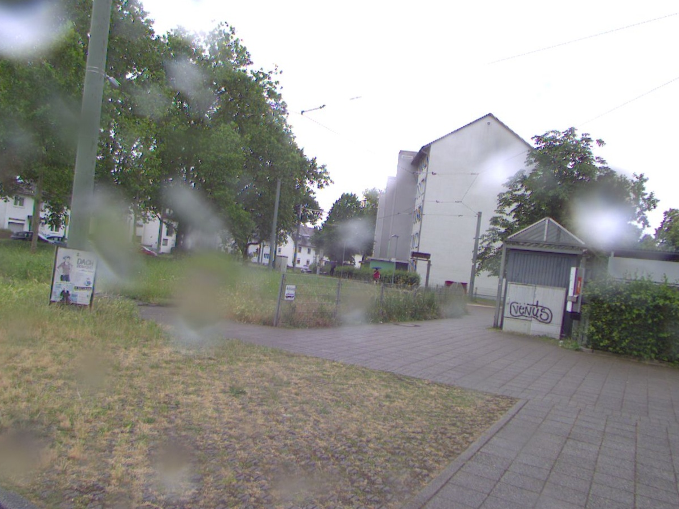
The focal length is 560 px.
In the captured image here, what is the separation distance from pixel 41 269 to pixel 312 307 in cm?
847

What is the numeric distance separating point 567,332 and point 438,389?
9730mm

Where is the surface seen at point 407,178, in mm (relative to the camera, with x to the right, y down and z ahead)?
(7610, -8298, 64186)

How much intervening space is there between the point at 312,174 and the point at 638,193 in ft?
135

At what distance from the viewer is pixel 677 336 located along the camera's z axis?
11.9 m

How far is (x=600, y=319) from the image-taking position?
41.4ft

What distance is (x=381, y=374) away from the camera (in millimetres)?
7759

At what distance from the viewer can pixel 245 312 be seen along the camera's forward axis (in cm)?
1222

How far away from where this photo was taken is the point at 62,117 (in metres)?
22.3

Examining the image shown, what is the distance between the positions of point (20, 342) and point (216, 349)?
2589 millimetres

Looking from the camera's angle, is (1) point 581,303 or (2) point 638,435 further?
(1) point 581,303

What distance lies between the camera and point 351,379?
729 centimetres

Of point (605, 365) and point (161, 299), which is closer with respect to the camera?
point (605, 365)

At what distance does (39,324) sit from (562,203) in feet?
130

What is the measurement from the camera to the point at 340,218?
75.9 m

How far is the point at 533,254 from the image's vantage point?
1625 centimetres

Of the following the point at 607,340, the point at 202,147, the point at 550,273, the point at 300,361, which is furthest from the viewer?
the point at 202,147

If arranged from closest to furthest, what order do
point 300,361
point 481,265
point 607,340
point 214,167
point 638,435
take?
1. point 638,435
2. point 300,361
3. point 607,340
4. point 214,167
5. point 481,265

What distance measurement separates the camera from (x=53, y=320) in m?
8.27

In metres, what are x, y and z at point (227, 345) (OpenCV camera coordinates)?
(-1.72, 1.34, 8.40)

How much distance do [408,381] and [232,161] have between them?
28140 millimetres

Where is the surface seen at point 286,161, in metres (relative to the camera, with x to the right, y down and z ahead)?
(-4.18, -6.92, 43.53)

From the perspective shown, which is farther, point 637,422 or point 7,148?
point 7,148
